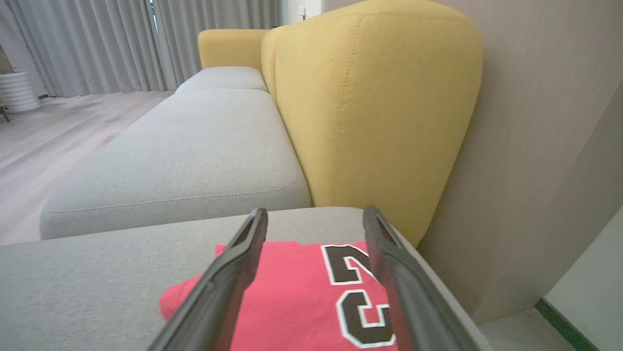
(1) Between the garment @ column 292, row 297 and the beige wall @ column 545, row 146, what's closest to the camera?
[A] the beige wall [B] the garment
Solution: B
(2) What's the distance from my viewpoint to pixel column 272, row 37?
[A] 1510 millimetres [B] 524 millimetres [C] 890 millimetres [D] 309 millimetres
Solution: A
(3) Identify the one closer to the camera: pixel column 477, row 69 or pixel column 103, row 99.
[A] pixel column 477, row 69 [B] pixel column 103, row 99
Solution: A
(4) From where this photo was taken, how far away is pixel column 467, row 165?
[A] 520 millimetres [B] 1061 millimetres [C] 255 millimetres [D] 2164 millimetres
Solution: A
(5) Which is the far one, pixel column 61, row 287 or pixel column 183, row 42?
[A] pixel column 61, row 287 [B] pixel column 183, row 42
Solution: B
(6) How far apart, point to point, are pixel column 103, row 99 and the garment @ column 292, row 297?
[A] 2533 millimetres [B] 3572 millimetres
Solution: B
(7) For the log: distance between the beige wall @ column 545, row 146 and pixel column 183, row 42?
[A] 3575 millimetres [B] 1682 millimetres
Solution: A
(8) depth from camera for pixel column 285, row 293
[A] 93 millimetres [B] 203 millimetres
Solution: B
